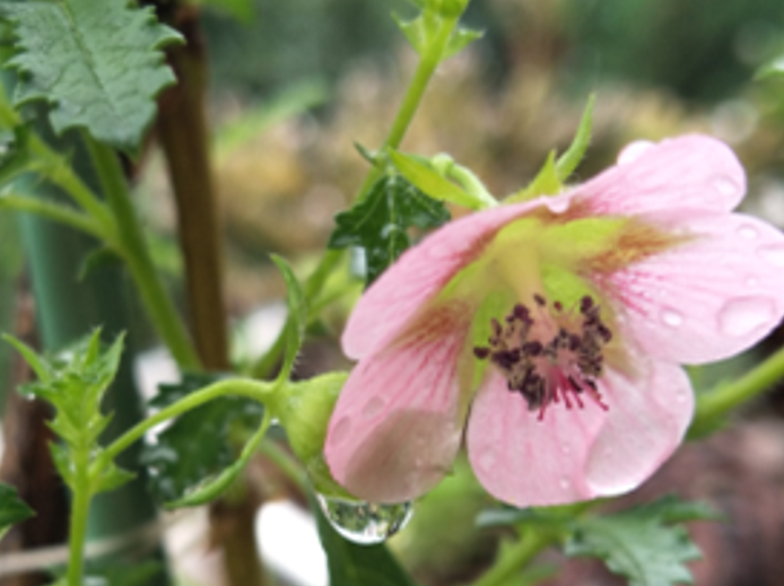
- Is the pink flower located at <558, 331> more than 8 inches from where the picture was taken? Reply YES or NO.
- NO.
- At what distance from the camera does the spot at <406, 412> appear, in inches? A rough figure will do.
- About 5 inches.
- Estimate the distance between the camera and the spot at <618, 346>. Answer in inches. A rough figure will do.
- About 5 inches.
- The spot at <618, 346> from the spot at <406, 412>, distance, in inches? A rough figure will do.
- About 1 inch.
